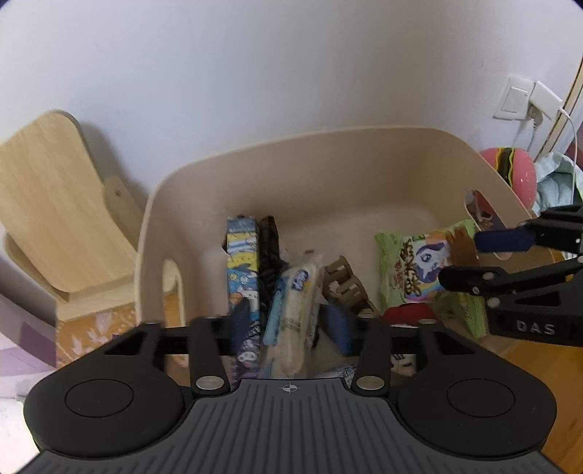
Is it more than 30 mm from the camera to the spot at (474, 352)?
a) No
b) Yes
b)
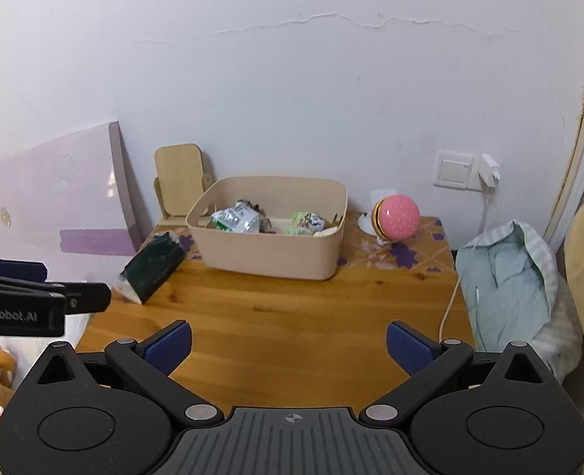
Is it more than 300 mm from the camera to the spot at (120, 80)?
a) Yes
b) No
a)
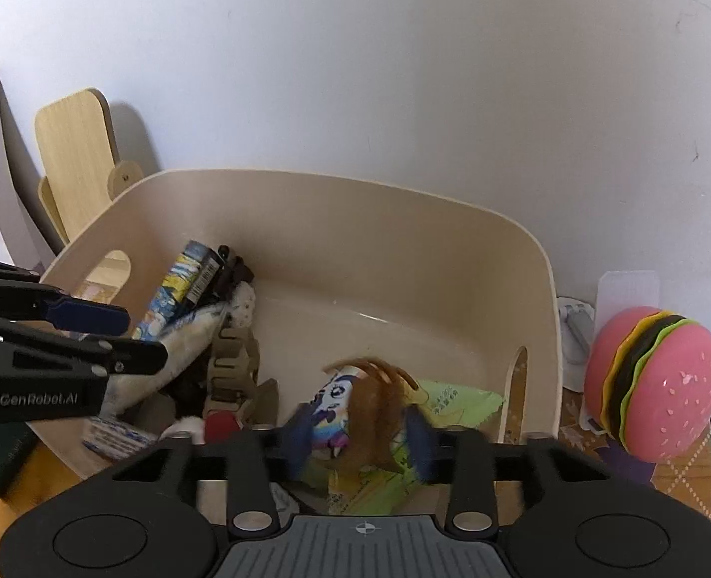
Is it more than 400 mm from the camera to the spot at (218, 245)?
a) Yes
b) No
b)
